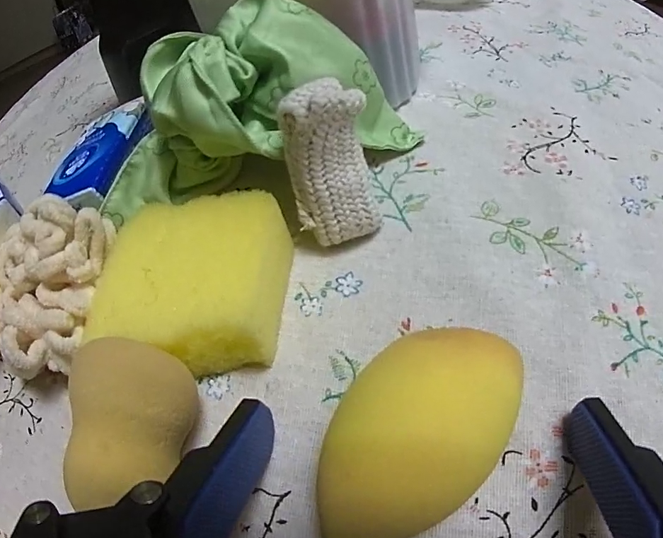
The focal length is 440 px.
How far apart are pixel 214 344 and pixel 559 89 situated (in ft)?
0.692

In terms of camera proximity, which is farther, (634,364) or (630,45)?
(630,45)

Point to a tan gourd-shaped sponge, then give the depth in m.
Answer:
[125, 421], 0.096 m

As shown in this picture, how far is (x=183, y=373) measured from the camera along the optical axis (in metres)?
0.113

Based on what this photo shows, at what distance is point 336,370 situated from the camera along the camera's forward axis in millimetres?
129

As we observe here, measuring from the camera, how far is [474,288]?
136 millimetres

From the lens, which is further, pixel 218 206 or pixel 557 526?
pixel 218 206

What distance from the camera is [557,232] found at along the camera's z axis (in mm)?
143

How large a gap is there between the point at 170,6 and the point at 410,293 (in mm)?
195

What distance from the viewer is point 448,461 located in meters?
0.079

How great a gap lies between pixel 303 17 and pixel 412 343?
12.4cm

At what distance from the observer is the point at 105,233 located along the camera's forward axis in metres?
0.144

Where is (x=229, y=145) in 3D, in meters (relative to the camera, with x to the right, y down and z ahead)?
(-0.037, -0.043, 0.147)

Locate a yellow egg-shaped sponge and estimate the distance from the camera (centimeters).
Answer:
[419,442], 8.0 centimeters

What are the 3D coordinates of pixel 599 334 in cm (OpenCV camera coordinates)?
(8.4, 2.0, 11.7)

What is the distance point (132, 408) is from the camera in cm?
9.8

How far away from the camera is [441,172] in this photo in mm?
170

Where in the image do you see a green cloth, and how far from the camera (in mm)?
(235, 96), 141 mm

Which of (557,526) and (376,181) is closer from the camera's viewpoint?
(557,526)

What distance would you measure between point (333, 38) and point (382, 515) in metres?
0.155
